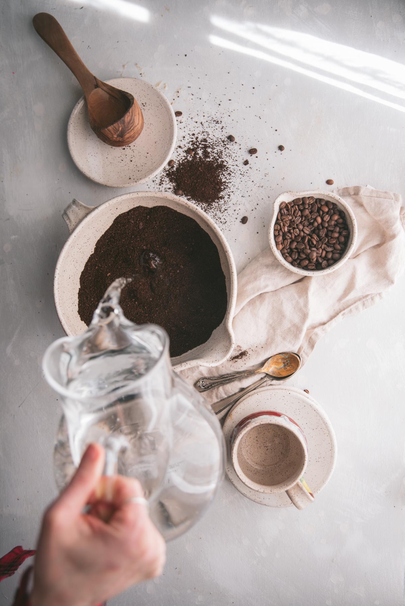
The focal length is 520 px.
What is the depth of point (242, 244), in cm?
70.0
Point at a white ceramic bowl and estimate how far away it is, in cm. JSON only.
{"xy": [86, 242], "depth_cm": 64.5}
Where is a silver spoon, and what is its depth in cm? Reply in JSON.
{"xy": [269, 368], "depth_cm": 68.5}
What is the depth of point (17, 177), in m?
0.699
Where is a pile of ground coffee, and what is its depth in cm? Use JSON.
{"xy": [161, 272], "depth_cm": 65.2}
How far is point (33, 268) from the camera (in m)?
0.699
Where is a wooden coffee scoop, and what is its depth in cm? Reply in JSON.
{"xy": [98, 94], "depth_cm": 64.9}
